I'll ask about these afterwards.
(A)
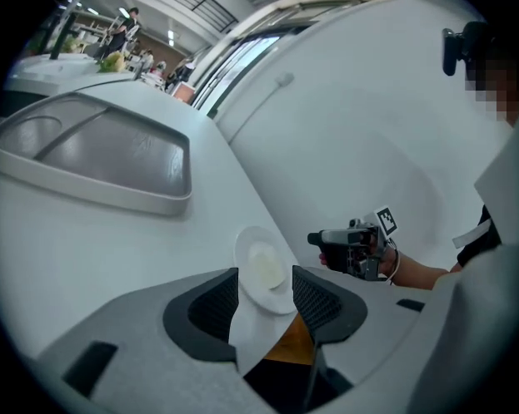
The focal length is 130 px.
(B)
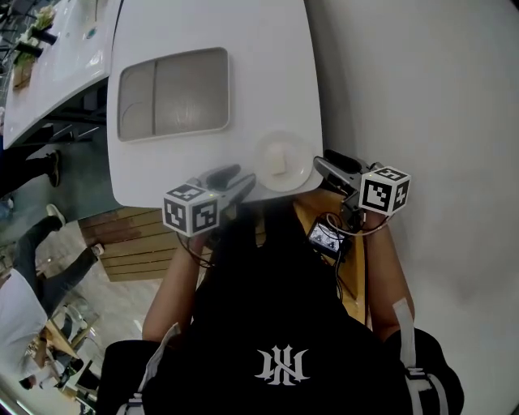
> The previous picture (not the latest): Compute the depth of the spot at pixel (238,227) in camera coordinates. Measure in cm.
23.0 cm.
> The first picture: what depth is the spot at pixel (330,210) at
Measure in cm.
40.4 cm.
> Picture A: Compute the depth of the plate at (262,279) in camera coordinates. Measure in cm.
18.9 cm.
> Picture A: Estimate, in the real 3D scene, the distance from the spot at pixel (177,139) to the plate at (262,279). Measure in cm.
34.8 cm.
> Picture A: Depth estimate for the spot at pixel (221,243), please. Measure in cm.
18.2 cm.
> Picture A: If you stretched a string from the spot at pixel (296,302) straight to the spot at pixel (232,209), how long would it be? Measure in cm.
20.3 cm.
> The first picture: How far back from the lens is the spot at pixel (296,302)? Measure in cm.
8.3 cm.
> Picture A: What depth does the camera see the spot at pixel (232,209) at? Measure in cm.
25.4 cm.
